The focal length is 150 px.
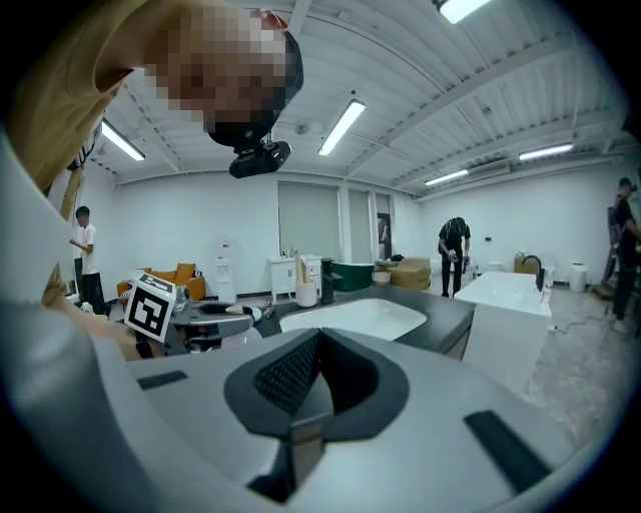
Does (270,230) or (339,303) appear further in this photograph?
(270,230)

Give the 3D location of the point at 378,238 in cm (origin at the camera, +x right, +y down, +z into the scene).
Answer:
(159.4, -39.1, 383.7)

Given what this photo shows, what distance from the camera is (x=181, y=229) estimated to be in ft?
7.975

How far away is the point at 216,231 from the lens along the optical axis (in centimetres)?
265.9

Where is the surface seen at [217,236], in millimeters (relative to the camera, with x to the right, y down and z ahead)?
(-1838, -308, 2489)

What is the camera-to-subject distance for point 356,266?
9.533ft

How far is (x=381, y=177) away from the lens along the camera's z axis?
3583 millimetres

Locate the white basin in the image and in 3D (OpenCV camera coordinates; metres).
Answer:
(351, 319), at (0.115, 0.226, 0.492)

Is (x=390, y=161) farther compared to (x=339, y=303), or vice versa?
(x=390, y=161)

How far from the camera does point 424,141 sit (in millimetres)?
1988

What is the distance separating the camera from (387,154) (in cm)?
255.2

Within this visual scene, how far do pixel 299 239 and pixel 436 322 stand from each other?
308.6 cm

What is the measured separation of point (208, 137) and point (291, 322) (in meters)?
2.920

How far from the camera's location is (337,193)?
3.580m

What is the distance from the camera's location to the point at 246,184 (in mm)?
2802

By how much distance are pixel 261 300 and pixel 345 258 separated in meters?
2.064

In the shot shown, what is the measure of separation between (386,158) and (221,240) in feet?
11.863

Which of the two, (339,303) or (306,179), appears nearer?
(339,303)
